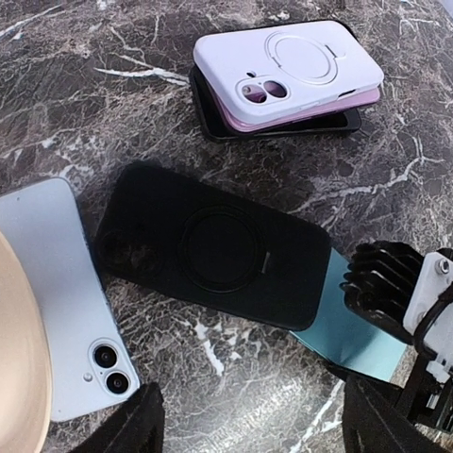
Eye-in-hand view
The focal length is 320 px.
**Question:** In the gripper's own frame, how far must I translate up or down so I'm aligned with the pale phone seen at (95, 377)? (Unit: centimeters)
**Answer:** 6.3 cm down

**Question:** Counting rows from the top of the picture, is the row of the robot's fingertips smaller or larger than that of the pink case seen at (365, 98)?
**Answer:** larger

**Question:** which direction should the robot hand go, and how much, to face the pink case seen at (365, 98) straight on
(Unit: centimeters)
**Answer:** 9.2 cm right / 8.7 cm up

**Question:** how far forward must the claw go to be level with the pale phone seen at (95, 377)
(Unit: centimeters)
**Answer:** 5.2 cm

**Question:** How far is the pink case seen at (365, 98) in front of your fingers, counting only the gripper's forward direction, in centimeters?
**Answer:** 19.4 cm

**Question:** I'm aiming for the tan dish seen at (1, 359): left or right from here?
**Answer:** left

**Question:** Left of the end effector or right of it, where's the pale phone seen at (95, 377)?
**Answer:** left

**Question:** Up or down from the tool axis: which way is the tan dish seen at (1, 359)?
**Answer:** down

